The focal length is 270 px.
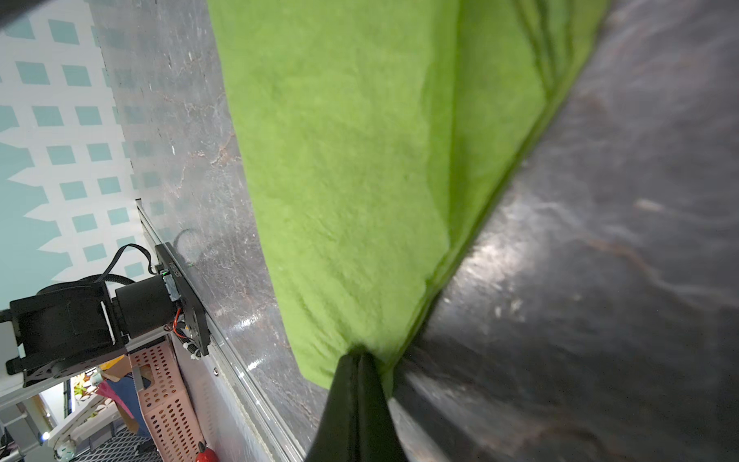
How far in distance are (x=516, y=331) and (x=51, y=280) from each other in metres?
0.76

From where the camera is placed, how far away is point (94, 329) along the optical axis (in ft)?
0.90

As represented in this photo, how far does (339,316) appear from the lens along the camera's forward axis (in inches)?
3.74

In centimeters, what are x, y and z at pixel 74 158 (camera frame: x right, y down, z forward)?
(-53.0, -12.1, 46.4)

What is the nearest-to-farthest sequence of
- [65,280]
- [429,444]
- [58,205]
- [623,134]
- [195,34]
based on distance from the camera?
[623,134]
[429,444]
[195,34]
[58,205]
[65,280]

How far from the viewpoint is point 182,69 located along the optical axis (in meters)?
0.16

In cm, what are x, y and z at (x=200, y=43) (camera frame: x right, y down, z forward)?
(-8.7, -9.1, 13.3)

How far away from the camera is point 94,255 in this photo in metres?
0.53

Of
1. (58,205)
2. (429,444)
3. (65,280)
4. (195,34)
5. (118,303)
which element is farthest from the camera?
(65,280)

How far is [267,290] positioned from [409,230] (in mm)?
113

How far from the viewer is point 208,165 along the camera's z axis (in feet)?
0.56

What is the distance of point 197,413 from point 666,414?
34.37 inches

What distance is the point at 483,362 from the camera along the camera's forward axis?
0.07 meters

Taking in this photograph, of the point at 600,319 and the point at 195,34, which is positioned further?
the point at 195,34

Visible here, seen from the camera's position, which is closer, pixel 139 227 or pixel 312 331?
pixel 312 331

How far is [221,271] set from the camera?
21.3cm

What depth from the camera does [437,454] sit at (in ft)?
0.29

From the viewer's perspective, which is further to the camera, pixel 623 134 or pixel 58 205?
pixel 58 205

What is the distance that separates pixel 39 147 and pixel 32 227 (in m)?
0.13

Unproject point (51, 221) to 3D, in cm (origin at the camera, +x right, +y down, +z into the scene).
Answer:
(-57.2, -1.5, 46.7)

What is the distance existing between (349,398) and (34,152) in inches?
26.70

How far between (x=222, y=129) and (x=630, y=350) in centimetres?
16.7

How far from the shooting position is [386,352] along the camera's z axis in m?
0.09
